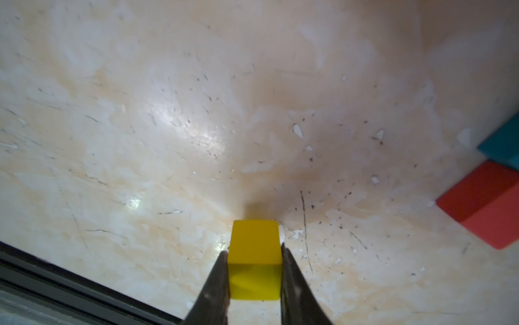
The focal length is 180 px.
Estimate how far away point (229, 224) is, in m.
0.12
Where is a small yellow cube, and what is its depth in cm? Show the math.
Location: (255, 261)
Edge pixels: (227, 259), (282, 260)
Span in pixels = √((282 - 227)² + (260 - 259)²) = 55 px
Actual span ≈ 2.6 cm
Distance from the camera = focal length × actual span / span in pixels = 180 × 2.6 / 55 = 8.5 cm
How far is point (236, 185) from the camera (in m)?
0.10
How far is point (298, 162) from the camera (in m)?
0.10
